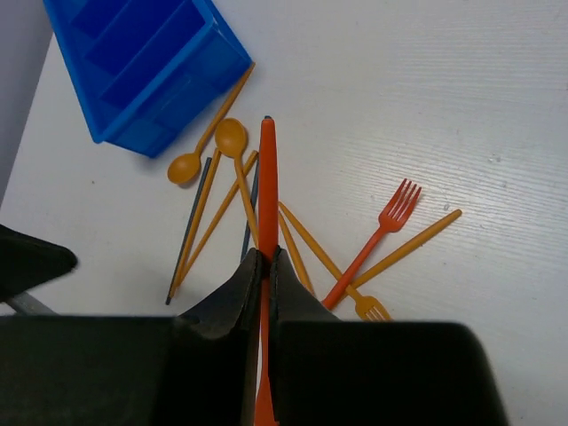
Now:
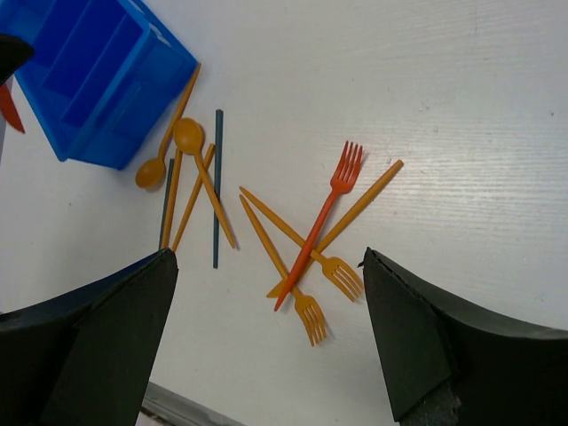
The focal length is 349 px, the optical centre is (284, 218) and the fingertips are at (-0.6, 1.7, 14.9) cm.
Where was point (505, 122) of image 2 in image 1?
out of view
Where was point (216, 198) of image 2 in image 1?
[251, 208]
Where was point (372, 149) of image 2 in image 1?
[429, 191]
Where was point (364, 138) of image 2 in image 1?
[422, 178]
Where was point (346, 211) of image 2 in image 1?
[391, 252]
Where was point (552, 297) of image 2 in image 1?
out of view
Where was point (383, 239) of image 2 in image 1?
[427, 288]
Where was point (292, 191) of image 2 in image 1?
[335, 218]
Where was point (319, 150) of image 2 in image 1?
[371, 180]
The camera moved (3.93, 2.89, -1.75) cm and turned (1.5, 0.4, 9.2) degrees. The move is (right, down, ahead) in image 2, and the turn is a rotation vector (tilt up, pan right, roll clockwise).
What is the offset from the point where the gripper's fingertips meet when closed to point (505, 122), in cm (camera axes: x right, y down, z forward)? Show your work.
In image 1: out of view, so can't triangulate
Depth ≈ 27.6 cm
Right of the camera ≈ 17.8 cm
Down from the camera ≈ -7.7 cm
Offset = (right, down, depth) - fingertips = (17.8, -7.7, 27.6) - (-0.6, 1.7, 14.9) = (18.4, -9.4, 12.7) cm
Is that point where the fingertips would close? no
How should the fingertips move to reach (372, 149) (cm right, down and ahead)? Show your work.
In image 1: (429, 191)
Lens distortion: small
With the camera's turn undone = (429, 191) rotated by (-1.5, -0.4, -9.2) degrees = (420, 178)
Parallax in x = 420 - 372 = 48 px
Pixels from centre = 420 - 284 = 136 px
Depth = (focal length × move right - pixels from centre × move ahead) / parallax = (349 × 3.93 - 136 × (-1.75)) / 48 = (1371.57 - (-238)) / 48 = 1609.57 / 48 = 33.5 cm
Right of the camera = (x - centre x) × depth / focal length = (372 - 284) × 33.5 / 349 = 8.4 cm
Down from the camera = (y - centre y) × depth / focal length = (149 - 218) × 33.5 / 349 = -6.6 cm
Offset = (right, down, depth) - fingertips = (8.4, -6.6, 33.5) - (-0.6, 1.7, 14.9) = (9.0, -8.3, 18.6) cm
Is that point where the fingertips would close? no
